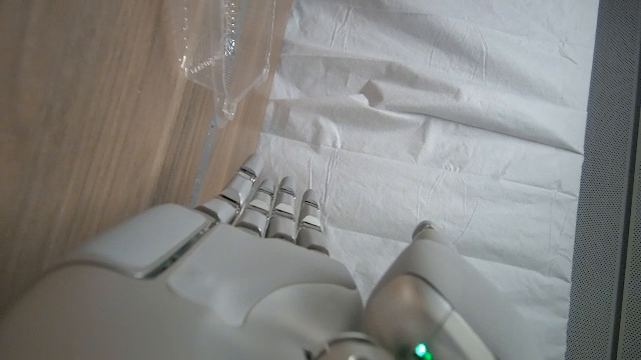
1. Please tell me the depth of pixel (441, 111) as seen from the camera.
~562 millimetres
2. What's the depth of pixel (102, 40) in this frame?
~111 millimetres
3. How far back from the lens is pixel (67, 193)?
~111 millimetres
4. How far is pixel (163, 108) to pixel (67, 193)?
~81 millimetres
5. From the camera, how far is pixel (55, 20)?
~90 millimetres
6. Distance from pixel (55, 20) to pixel (102, 40)?
~22 millimetres
7. What is the depth value of pixel (163, 108)?
~167 millimetres
8. which is nearer, pixel (120, 152) or pixel (273, 129)
pixel (120, 152)
